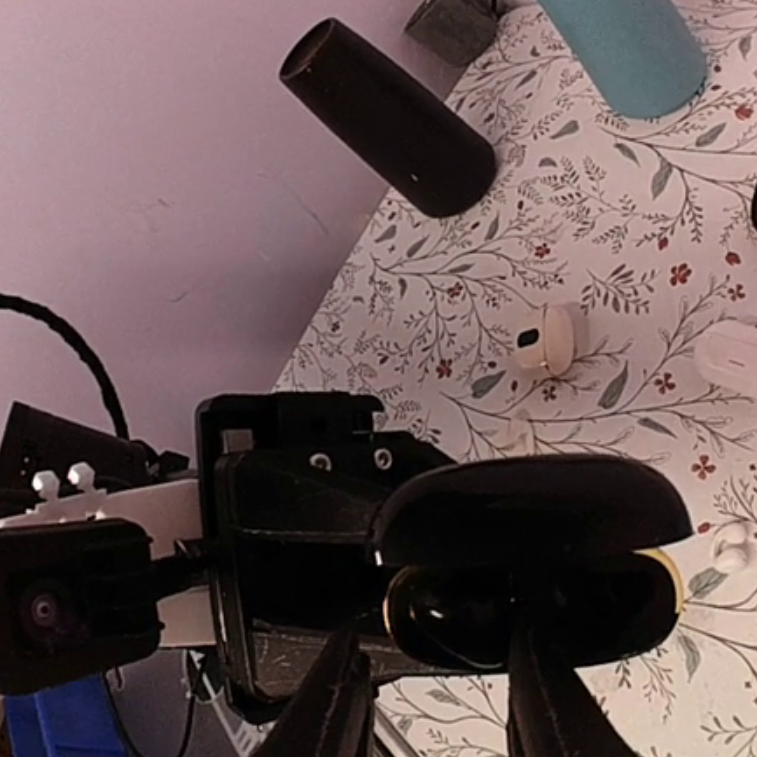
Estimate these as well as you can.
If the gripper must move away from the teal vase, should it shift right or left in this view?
left
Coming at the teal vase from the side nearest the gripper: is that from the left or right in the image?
left
